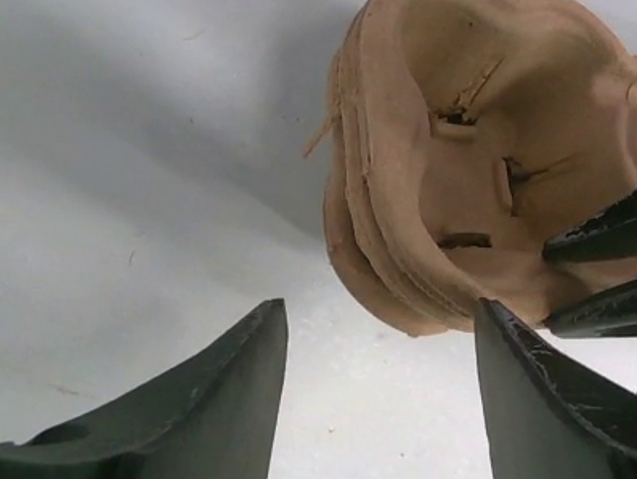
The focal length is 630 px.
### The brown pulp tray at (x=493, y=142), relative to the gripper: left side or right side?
Right

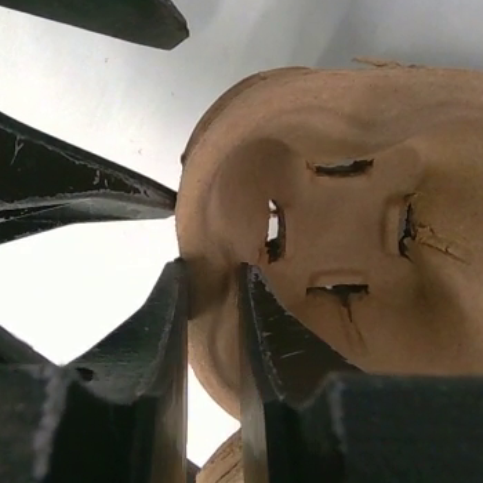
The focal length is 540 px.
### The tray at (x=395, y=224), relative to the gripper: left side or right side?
Right

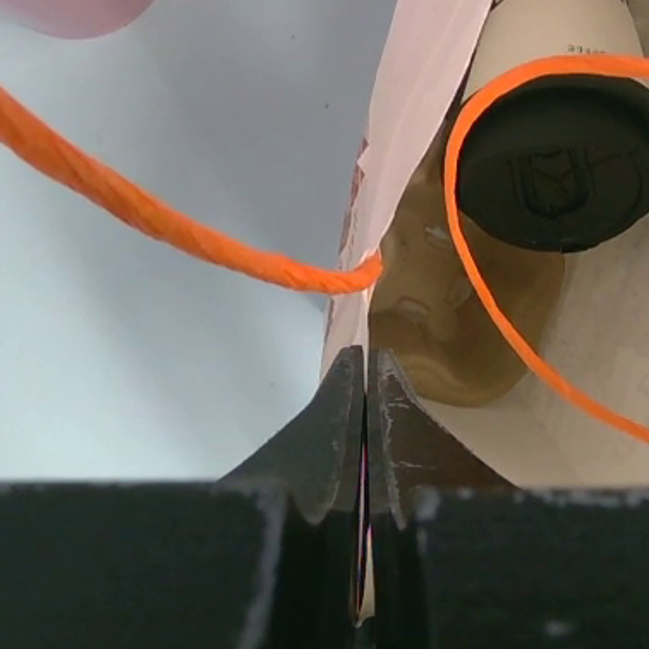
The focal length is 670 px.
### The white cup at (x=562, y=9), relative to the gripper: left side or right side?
Right

